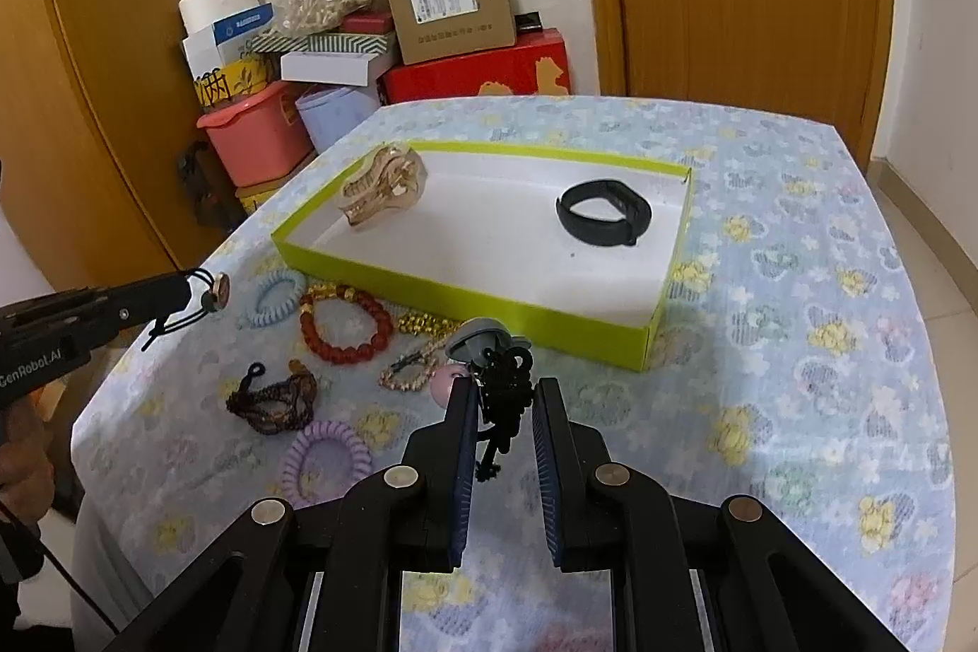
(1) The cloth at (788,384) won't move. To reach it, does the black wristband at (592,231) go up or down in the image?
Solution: down
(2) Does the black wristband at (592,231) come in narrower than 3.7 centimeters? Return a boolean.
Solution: false
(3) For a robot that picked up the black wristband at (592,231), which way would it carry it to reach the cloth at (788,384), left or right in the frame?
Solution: right
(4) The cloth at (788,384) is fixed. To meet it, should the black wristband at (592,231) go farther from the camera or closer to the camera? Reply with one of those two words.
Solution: closer
